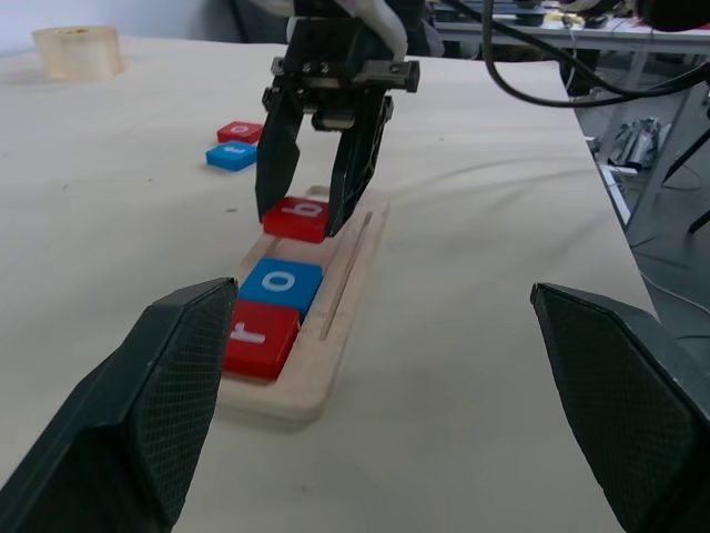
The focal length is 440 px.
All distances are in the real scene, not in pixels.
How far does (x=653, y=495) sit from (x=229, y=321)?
0.08 m

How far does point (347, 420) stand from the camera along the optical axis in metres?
0.16

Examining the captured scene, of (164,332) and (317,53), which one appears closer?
(164,332)

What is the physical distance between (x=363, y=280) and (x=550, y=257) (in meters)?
0.12

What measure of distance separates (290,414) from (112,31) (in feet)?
2.02

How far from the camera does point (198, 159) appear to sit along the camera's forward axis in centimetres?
36.0

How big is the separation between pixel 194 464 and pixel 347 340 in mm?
126

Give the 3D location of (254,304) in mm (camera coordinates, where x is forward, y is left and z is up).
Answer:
(179, 41, -15)

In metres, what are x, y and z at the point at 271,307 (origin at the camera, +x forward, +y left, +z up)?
(0.178, 0.034, -0.015)

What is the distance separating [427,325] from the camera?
0.680ft

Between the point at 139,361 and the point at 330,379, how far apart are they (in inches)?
4.20

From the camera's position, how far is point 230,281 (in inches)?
3.85

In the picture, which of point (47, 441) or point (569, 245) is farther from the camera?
point (569, 245)

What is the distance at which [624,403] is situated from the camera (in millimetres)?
69

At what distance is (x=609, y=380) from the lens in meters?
0.07

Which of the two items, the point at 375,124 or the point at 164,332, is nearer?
the point at 164,332

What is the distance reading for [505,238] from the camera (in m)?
0.27

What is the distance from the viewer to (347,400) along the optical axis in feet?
0.56

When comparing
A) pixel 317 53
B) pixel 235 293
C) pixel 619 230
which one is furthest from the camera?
pixel 619 230

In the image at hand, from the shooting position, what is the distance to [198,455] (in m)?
0.08

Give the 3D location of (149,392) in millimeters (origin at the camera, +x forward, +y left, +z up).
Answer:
(61, 29, -17)

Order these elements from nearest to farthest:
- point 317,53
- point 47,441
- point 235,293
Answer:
point 47,441 < point 235,293 < point 317,53

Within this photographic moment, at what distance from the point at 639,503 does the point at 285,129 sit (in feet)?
0.67
